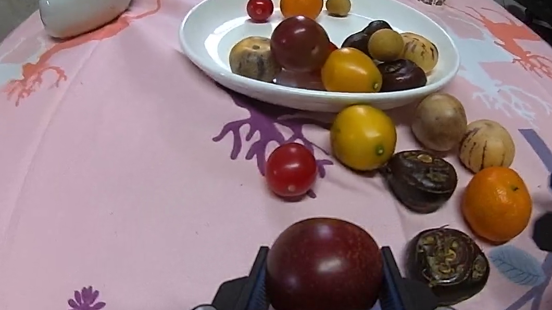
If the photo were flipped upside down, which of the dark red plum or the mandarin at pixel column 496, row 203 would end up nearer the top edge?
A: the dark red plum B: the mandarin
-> A
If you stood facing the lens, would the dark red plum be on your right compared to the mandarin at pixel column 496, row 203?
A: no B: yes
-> B
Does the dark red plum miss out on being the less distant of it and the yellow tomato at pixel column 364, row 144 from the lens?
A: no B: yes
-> A
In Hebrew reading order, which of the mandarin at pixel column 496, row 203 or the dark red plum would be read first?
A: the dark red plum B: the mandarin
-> B
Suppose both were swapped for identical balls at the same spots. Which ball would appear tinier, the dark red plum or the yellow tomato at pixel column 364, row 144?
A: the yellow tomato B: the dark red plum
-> A
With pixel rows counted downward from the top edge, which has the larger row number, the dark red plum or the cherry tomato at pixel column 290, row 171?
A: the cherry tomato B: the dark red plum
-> B
